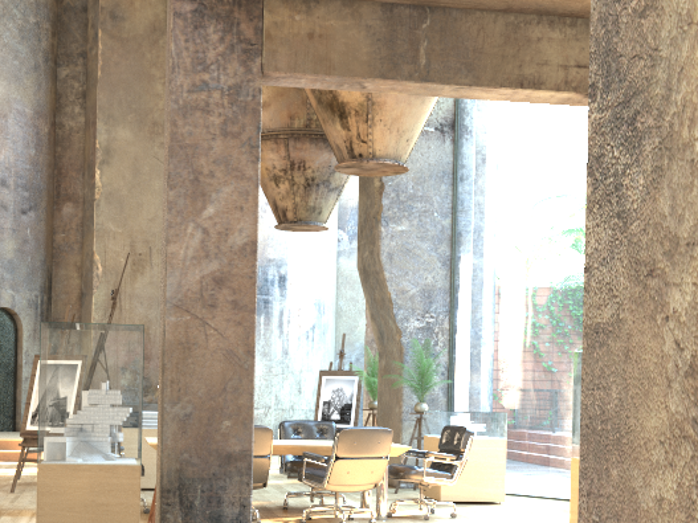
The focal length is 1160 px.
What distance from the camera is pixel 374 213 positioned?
15.1m

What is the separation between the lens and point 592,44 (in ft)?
4.31

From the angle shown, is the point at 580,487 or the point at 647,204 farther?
the point at 580,487

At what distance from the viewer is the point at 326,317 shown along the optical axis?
74.8 feet

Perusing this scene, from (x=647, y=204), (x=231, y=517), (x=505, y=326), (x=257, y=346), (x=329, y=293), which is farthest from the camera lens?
(x=505, y=326)

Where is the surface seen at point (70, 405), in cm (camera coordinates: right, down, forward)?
(-1310, 676, 5396)

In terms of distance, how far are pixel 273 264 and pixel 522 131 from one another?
5.39m

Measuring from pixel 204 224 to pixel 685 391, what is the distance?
691 centimetres

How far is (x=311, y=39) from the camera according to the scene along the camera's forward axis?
811 centimetres

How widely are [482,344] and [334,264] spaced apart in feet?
24.8

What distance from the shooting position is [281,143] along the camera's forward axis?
16984mm

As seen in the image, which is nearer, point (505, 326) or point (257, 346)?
point (257, 346)

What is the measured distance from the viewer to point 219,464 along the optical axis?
7.67 m

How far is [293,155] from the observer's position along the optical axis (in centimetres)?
1701

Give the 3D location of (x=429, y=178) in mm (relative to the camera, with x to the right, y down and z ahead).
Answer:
(1010, -1031, 14946)

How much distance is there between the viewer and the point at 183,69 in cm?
791

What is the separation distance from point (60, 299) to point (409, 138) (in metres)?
11.7

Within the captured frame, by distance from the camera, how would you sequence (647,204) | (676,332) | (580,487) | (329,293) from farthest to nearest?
(329,293), (580,487), (647,204), (676,332)

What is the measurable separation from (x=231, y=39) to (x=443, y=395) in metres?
7.66

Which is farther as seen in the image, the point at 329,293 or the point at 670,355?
the point at 329,293

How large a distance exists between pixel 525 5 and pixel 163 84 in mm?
7529

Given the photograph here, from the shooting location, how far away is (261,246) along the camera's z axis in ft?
70.8

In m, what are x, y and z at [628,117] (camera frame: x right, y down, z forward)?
(0.28, -0.14, 1.21)
